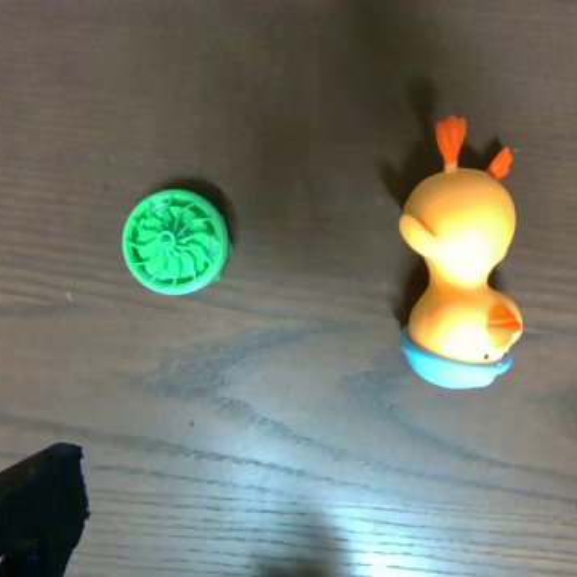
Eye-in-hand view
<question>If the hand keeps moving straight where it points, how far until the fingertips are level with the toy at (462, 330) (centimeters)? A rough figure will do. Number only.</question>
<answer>13</answer>
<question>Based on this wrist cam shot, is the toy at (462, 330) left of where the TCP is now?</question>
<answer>no</answer>
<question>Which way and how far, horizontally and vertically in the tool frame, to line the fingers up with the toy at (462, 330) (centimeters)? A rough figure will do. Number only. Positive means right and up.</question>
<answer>(6, -5)</answer>
